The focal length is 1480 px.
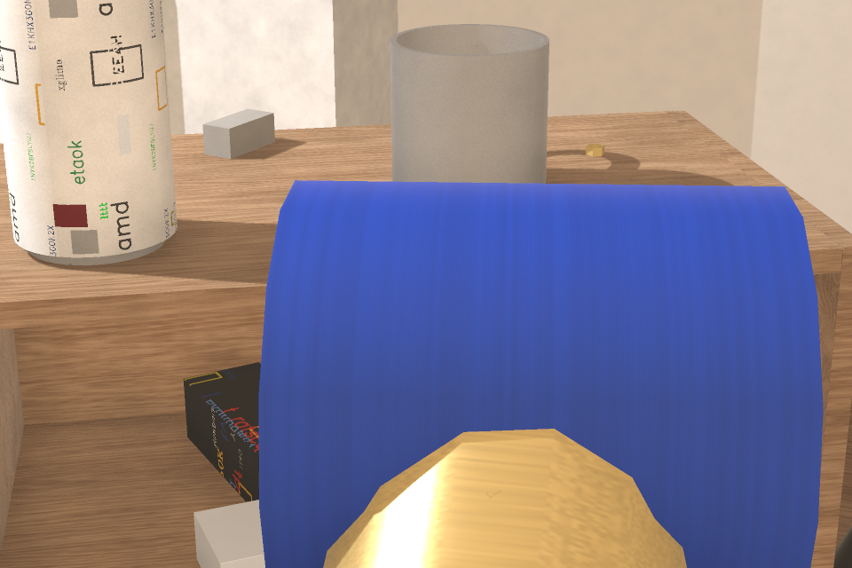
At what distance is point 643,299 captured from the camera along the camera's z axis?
293 mm

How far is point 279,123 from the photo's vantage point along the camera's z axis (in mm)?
2562

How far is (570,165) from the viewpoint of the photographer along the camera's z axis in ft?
2.742

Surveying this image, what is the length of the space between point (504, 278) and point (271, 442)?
57 millimetres

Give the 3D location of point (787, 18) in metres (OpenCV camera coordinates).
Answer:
(0.906, -0.666, 3.710)

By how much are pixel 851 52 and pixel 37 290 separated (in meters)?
3.369

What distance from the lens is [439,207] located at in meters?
0.315

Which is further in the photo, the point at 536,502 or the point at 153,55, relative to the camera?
the point at 153,55

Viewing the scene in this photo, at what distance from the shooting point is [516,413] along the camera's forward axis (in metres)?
0.288

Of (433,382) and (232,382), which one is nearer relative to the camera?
(433,382)

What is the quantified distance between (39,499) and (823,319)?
45.1 cm

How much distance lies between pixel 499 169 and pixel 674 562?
476mm

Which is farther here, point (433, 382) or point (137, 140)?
point (137, 140)

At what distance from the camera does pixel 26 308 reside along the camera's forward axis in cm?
64.6

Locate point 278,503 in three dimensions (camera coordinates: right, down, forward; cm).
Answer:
(-2.9, 4.4, 29.4)

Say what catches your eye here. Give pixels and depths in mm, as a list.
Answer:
- mug (469,104): 737 mm
- block (239,133): 854 mm

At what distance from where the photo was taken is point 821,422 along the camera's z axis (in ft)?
0.935

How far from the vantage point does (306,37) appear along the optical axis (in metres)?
2.486
